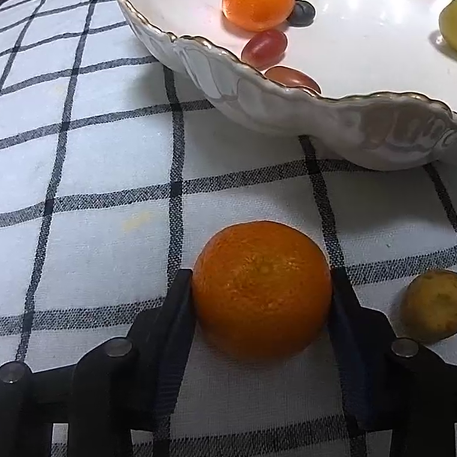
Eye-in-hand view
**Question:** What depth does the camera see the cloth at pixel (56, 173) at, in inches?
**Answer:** 6.3 inches

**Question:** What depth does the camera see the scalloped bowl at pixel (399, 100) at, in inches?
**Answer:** 3.5 inches

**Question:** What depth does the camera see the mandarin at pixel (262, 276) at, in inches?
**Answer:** 3.8 inches

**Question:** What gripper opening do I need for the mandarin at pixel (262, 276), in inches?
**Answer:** 1.6 inches

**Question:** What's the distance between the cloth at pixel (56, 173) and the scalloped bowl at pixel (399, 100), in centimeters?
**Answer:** 15.3 centimeters

